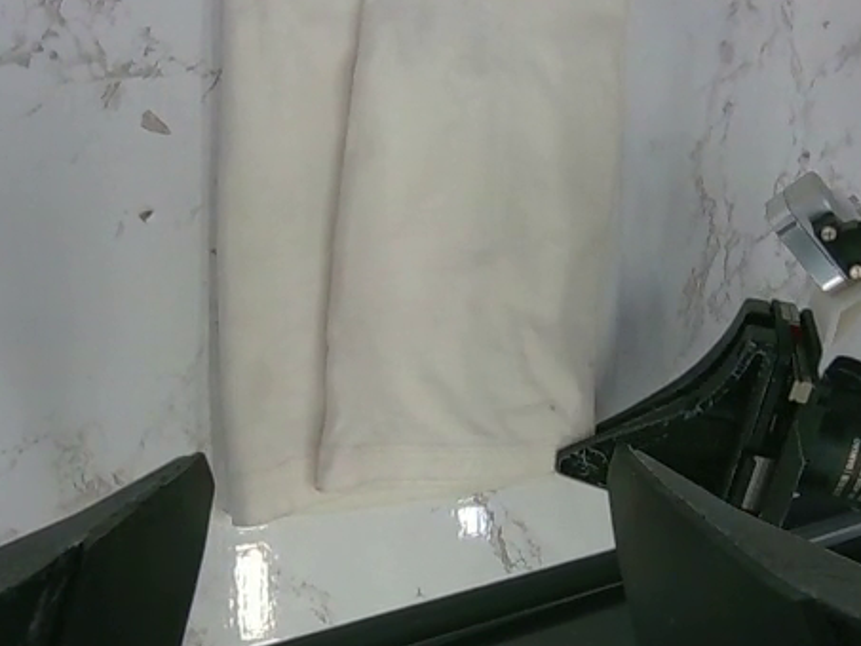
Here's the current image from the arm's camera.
Operator: Compute the distance along the gripper's forward axis from the finger tips to the cloth at 422,80. (in cm) Just the number.
Robot: 22.5
Operator: From the jaws, how far left or right is the cloth at 422,80 in cm? Just the number. Count right as positive.
Robot: 0.6
